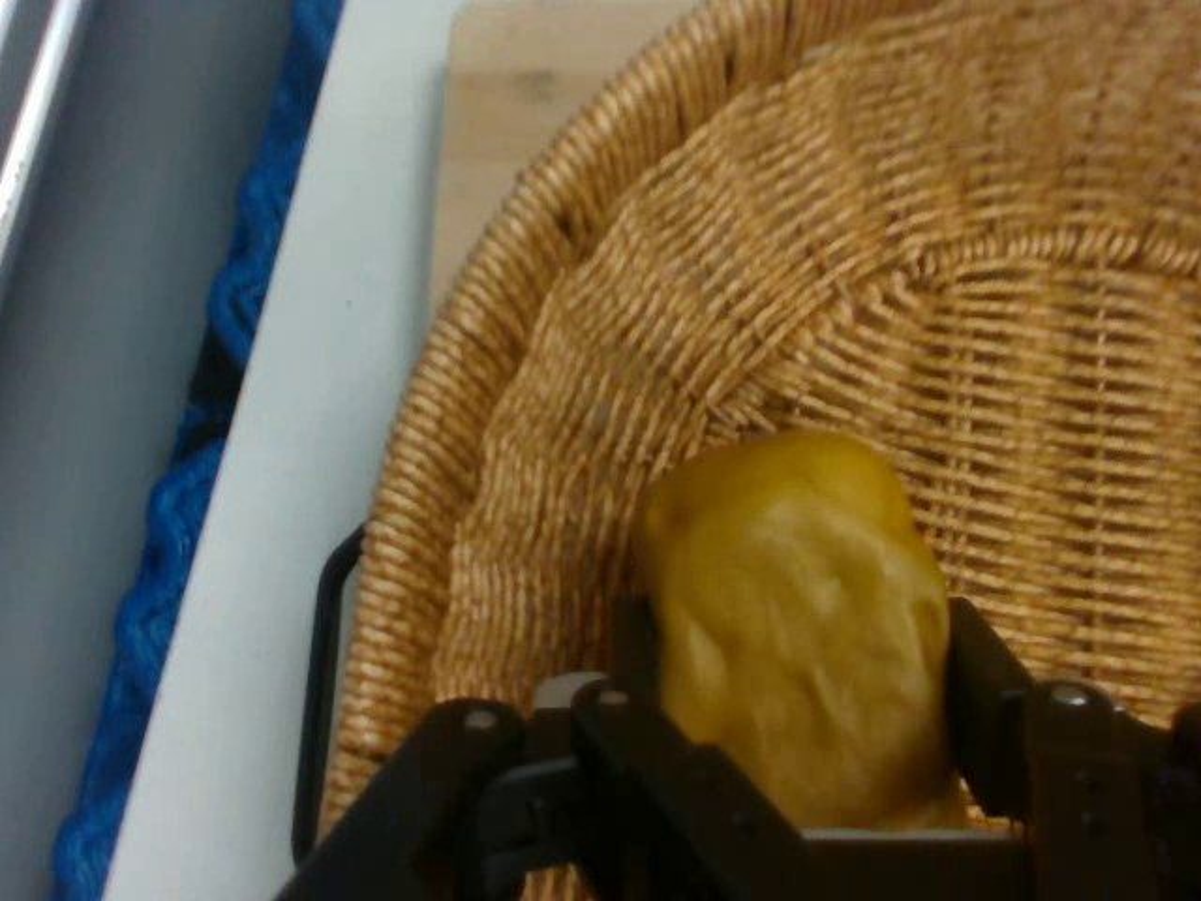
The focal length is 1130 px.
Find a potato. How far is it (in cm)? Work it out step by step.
Pixel: (807, 601)
Opposite edges: (660, 647), (947, 621)
Span in the image = sqrt((947 - 660)^2 + (647 - 621)^2) = 288 px
Physical span: about 4.1 cm
Depth = focal length * physical span / span in the image = 1130 * 4.1 / 288 = 16.1 cm
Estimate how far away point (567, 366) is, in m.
0.21
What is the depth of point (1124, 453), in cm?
23.2
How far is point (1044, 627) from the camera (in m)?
0.23
